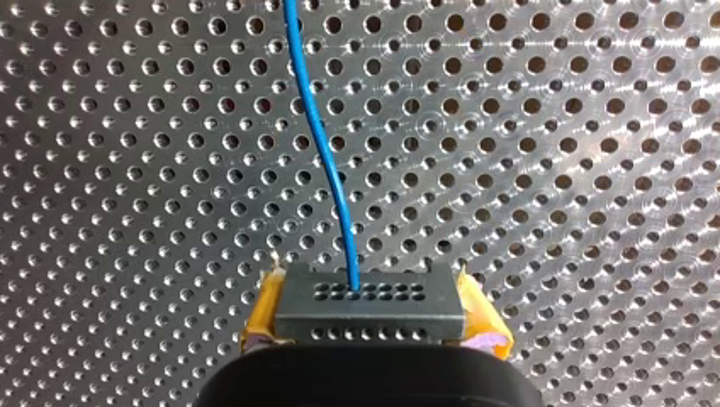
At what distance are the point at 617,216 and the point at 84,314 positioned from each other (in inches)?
13.21

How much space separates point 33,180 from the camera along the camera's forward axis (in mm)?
310

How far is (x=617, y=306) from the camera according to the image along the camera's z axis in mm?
294

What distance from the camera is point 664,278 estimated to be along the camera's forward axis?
0.934 feet

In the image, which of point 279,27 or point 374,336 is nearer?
point 374,336

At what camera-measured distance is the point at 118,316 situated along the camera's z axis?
1.116ft

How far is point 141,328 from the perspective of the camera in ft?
1.120

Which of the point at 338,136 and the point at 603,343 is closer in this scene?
the point at 338,136

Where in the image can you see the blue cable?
[328,160]

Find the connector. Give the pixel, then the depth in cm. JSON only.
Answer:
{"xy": [365, 297], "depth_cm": 12.5}

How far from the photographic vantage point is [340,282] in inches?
5.10

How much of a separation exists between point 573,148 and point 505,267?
75 millimetres

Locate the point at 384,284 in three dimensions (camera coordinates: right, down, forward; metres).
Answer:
(0.006, 0.017, 0.128)

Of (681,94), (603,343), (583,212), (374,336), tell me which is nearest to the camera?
(374,336)

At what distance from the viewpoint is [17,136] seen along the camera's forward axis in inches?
11.83

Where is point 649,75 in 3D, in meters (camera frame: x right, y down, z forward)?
(0.139, -0.069, 0.248)

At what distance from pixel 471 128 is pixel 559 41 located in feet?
0.190

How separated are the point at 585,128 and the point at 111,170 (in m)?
0.264

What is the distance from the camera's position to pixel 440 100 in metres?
0.264
